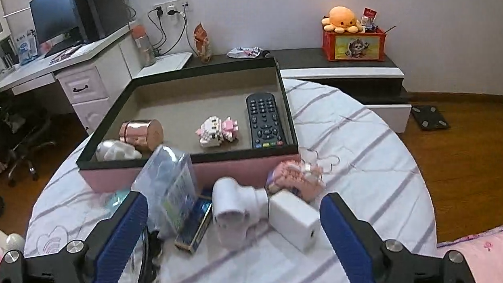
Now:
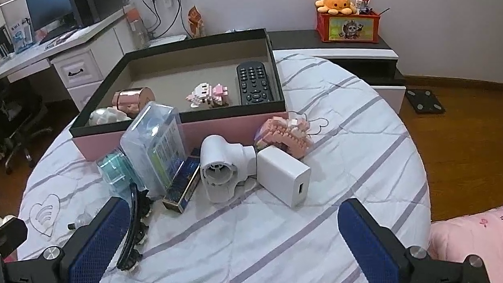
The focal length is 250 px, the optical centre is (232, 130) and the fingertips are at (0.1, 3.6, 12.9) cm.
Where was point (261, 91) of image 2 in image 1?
[272, 126]
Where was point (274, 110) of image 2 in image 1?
[287, 152]
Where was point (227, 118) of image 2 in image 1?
[240, 161]
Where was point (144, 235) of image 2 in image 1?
[156, 276]
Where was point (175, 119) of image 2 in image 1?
[187, 164]
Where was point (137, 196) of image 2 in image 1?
[148, 237]
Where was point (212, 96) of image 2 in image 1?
[222, 131]
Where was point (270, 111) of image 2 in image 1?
[283, 153]
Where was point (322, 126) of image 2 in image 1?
[333, 165]
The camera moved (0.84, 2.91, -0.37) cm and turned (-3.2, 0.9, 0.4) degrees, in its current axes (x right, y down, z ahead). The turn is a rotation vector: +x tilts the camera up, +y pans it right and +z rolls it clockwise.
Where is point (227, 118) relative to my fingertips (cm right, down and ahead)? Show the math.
Match in image 1: (240, 161)
Lens distortion: small
Without the rotation = (240, 161) rotated by (3.2, -0.9, -0.4) degrees = (236, 147)
Parallax in y = 147 - 118 = 29 px
Pixels from centre = 147 - 130 = 17 px
Depth = (focal length * move down - pixels from centre * move ahead) / parallax = (250 * 2.91 - 17 * (-0.37)) / 29 = (727.5 - (-6.29)) / 29 = 733.79 / 29 = 25.3 cm
Right of the camera = (x - centre x) * depth / focal length = (227 - 232) * 25.3 / 250 = -0.5 cm
Down from the camera = (y - centre y) * depth / focal length = (118 - 130) * 25.3 / 250 = -1.2 cm
From the fingertips = (right, down, depth) - fingertips = (-0.5, -1.2, 25.3) - (0.1, 3.6, 12.9) = (-0.6, -4.8, 12.4) cm
Between the fingers? no
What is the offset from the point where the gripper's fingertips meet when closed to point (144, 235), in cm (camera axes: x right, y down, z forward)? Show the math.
Match in image 1: (156, 276)
Lens distortion: too large to triangulate
Depth ≈ 21.4 cm
Right of the camera ≈ -8.4 cm
Down from the camera ≈ 10.1 cm
From the fingertips = (right, down, depth) - fingertips = (-8.4, 10.1, 21.4) - (0.1, 3.6, 12.9) = (-8.5, 6.5, 8.5) cm
Between the fingers? no
